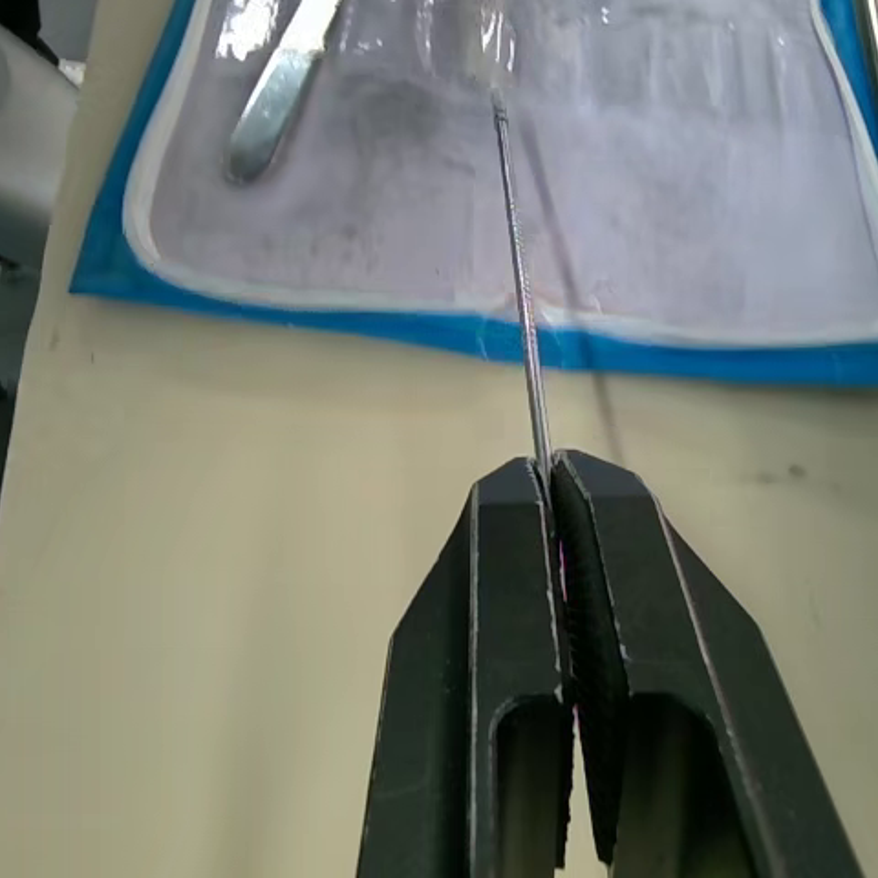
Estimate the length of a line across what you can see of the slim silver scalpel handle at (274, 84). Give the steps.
Actual size ≈ 1.1 cm
Endpoints: (259, 77), (300, 98)
Size in the image = sqrt((300 - 259)^2 + (98 - 77)^2) = 46 px
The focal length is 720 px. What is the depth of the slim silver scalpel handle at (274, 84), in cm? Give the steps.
Distance from the camera = focal length * actual size / size in the image = 720 * 1.1 / 46 = 17.2 cm
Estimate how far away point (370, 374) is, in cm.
15.0
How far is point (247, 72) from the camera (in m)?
0.166
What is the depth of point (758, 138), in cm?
18.7
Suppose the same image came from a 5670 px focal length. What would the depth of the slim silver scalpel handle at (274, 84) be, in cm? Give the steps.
Distance from the camera = focal length * actual size / size in the image = 5670 * 1.1 / 46 = 135.6 cm
